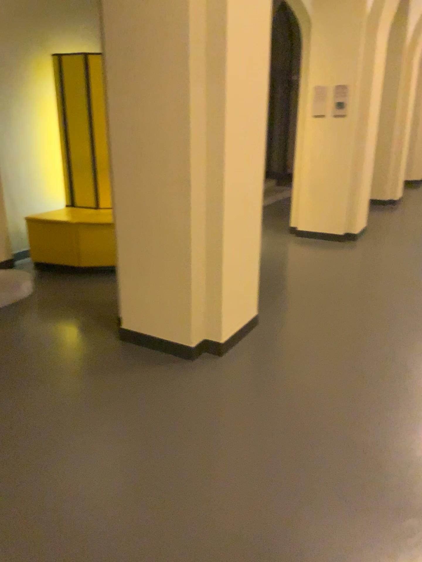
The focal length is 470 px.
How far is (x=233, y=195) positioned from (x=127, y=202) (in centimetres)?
63

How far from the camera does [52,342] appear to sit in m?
3.02

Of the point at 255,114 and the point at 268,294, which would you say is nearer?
the point at 255,114

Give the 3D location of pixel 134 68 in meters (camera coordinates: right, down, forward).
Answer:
(-0.40, -1.09, 2.48)

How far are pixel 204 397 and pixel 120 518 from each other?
833 mm

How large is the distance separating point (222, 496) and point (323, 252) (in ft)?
11.4

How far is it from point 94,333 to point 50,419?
93 cm

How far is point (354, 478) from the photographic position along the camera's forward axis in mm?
1912

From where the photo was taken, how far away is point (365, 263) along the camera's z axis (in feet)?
15.1

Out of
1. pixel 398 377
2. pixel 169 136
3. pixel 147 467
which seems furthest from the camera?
pixel 398 377

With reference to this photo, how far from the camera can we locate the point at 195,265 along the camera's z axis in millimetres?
2629

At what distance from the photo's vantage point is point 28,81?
4336mm

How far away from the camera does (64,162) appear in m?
4.61

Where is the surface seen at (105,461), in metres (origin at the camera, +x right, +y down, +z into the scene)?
(-0.44, 0.79, 2.00)

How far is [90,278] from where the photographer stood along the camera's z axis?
421 centimetres

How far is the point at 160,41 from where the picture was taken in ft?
7.75

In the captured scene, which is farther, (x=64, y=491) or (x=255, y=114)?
(x=255, y=114)

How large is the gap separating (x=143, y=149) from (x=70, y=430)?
4.91ft

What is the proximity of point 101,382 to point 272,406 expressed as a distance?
3.08 ft

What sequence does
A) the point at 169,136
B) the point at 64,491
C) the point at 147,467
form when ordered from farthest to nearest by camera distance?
the point at 169,136, the point at 147,467, the point at 64,491

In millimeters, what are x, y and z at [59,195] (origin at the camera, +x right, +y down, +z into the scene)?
(-1506, -795, 4703)

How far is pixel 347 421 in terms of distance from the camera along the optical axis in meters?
2.27

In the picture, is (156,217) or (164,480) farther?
(156,217)
